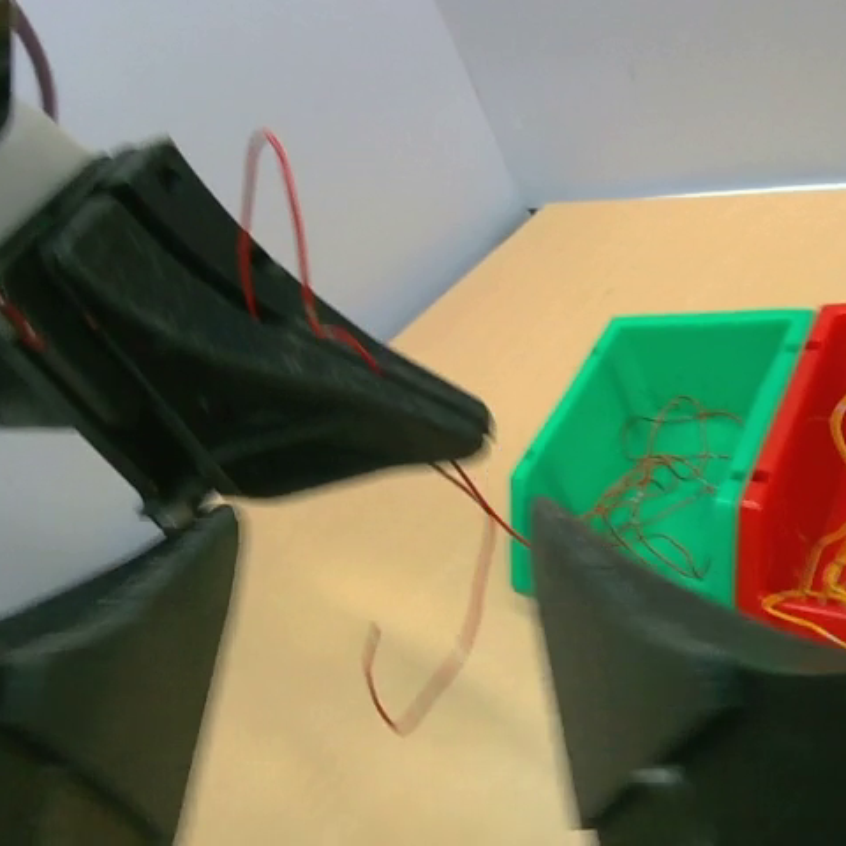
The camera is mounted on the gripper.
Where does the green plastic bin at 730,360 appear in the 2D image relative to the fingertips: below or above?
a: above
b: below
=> a: above
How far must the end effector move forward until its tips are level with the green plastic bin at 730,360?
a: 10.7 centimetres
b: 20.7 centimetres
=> b: 20.7 centimetres
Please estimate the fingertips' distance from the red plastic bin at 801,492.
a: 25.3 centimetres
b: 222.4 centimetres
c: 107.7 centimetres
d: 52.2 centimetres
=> a: 25.3 centimetres
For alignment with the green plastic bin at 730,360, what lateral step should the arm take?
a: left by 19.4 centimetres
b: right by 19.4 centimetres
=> b: right by 19.4 centimetres
